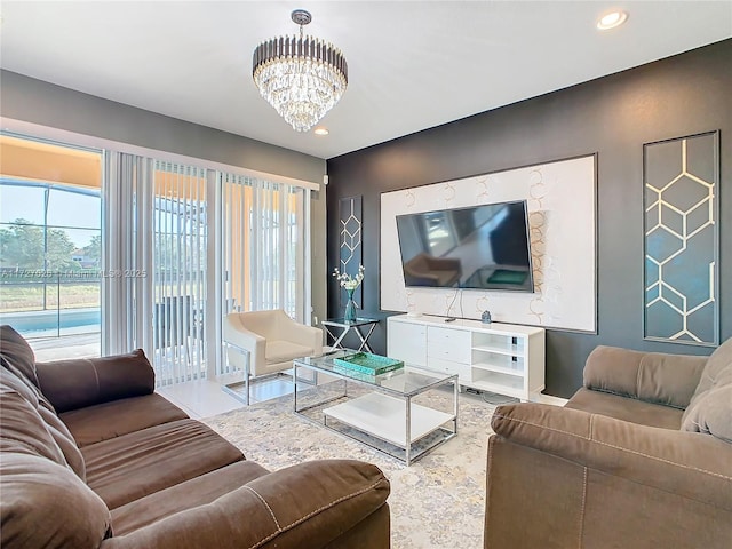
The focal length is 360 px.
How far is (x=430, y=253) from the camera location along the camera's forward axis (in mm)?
4020

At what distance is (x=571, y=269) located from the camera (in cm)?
321

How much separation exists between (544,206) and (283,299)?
325cm

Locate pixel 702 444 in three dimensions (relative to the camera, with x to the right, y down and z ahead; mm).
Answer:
(980, 494, 1062)

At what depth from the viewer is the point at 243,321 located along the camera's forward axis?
381 cm

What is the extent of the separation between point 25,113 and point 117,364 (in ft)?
7.89

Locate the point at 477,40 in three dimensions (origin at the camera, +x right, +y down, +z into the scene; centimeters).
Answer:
(77, -161, 251)

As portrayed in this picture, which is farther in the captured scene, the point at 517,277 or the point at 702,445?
the point at 517,277

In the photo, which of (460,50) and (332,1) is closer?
(332,1)

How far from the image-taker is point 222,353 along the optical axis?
423 centimetres

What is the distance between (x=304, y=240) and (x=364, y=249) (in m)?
0.86

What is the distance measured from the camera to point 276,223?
4.73 m

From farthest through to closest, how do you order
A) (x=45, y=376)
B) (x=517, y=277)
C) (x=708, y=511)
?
1. (x=517, y=277)
2. (x=45, y=376)
3. (x=708, y=511)

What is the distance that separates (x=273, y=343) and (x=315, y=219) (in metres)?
2.07

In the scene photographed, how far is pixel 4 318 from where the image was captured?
3.30 meters

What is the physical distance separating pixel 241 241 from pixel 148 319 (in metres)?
1.31

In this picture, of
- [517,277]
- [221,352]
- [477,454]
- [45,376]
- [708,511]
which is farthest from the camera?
[221,352]

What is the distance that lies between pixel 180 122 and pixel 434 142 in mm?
2755

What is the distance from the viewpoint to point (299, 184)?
16.1 ft

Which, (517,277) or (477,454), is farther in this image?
(517,277)

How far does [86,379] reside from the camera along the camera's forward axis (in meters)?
2.02

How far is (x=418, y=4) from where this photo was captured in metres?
2.16

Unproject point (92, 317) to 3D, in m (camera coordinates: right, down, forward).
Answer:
(-2.87, 0.45, 3.82)
